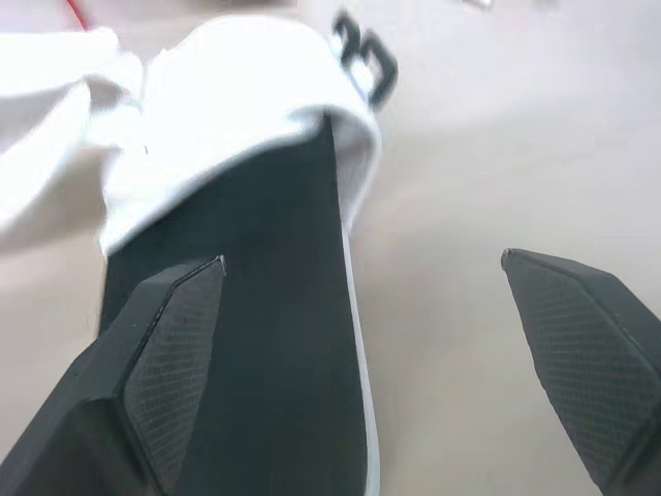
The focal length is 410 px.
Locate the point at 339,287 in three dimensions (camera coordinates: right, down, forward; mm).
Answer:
(3, 15, 143)

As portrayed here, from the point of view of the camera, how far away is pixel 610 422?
0.06 meters

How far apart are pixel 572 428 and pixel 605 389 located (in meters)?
0.01

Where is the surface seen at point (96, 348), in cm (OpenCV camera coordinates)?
(-3.6, 1.6, 6.2)

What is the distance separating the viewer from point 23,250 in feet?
0.58

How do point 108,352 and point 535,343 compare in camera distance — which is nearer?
point 108,352

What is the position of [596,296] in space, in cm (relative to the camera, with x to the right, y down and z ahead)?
(4.6, 0.9, 6.9)

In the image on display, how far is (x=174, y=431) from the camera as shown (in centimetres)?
6.9

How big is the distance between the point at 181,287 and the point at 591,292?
7.4 centimetres

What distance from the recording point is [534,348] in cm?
8.9

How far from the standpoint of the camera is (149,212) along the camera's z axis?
0.464ft

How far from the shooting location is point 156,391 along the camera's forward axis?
0.06m

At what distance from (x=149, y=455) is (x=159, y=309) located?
2.2 cm

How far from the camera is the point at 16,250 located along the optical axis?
0.18 m

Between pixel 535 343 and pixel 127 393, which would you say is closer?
pixel 127 393

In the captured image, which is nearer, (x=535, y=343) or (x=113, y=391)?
(x=113, y=391)

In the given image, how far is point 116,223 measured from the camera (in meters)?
0.15

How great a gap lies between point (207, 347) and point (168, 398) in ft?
0.07

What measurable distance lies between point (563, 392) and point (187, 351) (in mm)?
72

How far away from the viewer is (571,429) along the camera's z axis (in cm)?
7.5

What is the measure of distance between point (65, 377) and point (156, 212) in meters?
0.09
